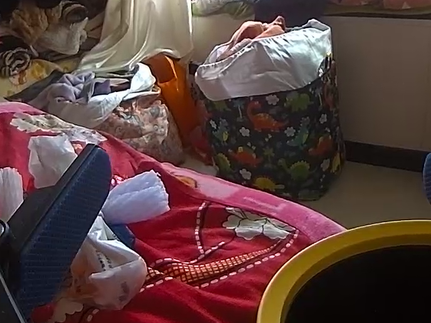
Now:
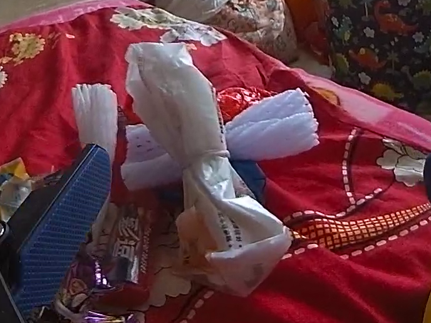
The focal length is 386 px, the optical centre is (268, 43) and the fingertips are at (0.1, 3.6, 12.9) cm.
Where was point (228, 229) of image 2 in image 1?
[103, 260]
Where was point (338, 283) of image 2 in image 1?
[189, 302]
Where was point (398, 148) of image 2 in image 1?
[239, 213]
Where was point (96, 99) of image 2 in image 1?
[7, 179]
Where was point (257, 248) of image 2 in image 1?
[122, 270]
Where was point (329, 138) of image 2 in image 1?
[184, 210]
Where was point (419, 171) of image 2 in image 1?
[257, 229]
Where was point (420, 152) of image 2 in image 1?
[257, 215]
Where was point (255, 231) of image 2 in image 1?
[122, 261]
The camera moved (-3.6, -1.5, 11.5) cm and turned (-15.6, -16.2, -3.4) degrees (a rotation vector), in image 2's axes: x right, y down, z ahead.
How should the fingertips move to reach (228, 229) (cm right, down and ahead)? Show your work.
Same point in image 1: (103, 260)
Lens distortion: too large to triangulate
Depth by eye ≈ 19.6 cm
Right of the camera ≈ -2.2 cm
Down from the camera ≈ 10.4 cm
Offset = (right, down, depth) - fingertips = (-2.2, 10.4, 19.6) - (0.1, 3.6, 12.9) = (-2.3, 6.8, 6.7) cm
Is that point where the fingertips would close? no
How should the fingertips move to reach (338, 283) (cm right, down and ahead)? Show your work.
Same point in image 1: (189, 302)
Lens distortion: too large to triangulate
Depth by eye ≈ 20.0 cm
Right of the camera ≈ 4.3 cm
Down from the camera ≈ 14.8 cm
Offset = (right, down, depth) - fingertips = (4.3, 14.8, 20.0) - (0.1, 3.6, 12.9) = (4.2, 11.2, 7.1) cm
Is that point where the fingertips would close? no
